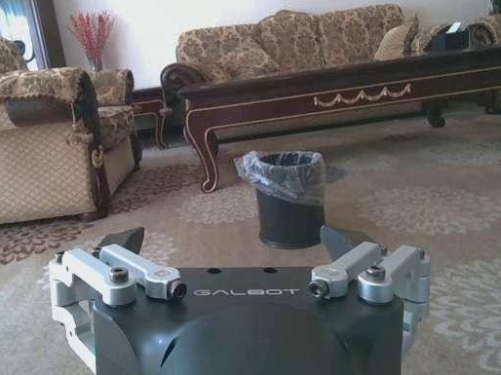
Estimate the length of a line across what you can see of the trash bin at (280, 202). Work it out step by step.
Physical size ~ 33.2 cm
Opposite edges: (280, 153), (280, 247)
Apparent size = 247 - 153 = 94 px
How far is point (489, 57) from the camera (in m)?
1.758
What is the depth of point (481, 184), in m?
1.490
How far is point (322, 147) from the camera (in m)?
2.461
